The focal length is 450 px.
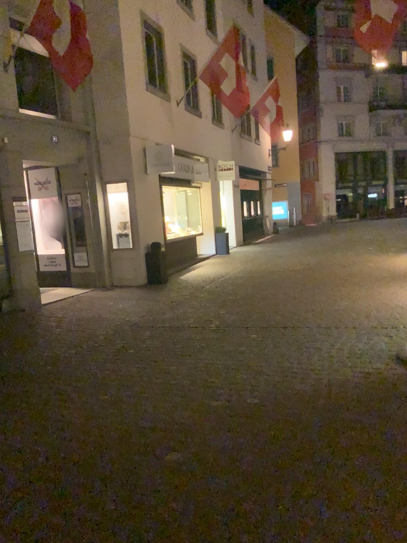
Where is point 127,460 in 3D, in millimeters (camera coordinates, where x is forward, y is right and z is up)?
(2822, -473, -1221)

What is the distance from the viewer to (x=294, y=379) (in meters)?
3.74

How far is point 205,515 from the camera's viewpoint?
2.22 m

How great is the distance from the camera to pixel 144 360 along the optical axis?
476 cm

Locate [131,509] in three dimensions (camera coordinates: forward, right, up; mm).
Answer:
(2346, -371, -1269)

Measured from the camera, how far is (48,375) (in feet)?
15.2

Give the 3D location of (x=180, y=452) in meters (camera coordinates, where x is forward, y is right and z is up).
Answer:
(2.84, -0.14, -1.18)

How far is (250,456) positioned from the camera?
8.81 feet

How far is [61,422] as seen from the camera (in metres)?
3.51

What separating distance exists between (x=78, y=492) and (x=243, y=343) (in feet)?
8.64

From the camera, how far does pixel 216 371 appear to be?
4.19m

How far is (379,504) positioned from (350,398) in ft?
3.84

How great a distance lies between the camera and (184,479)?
100 inches

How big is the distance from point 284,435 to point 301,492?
0.59m

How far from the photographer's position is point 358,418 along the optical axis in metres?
2.97
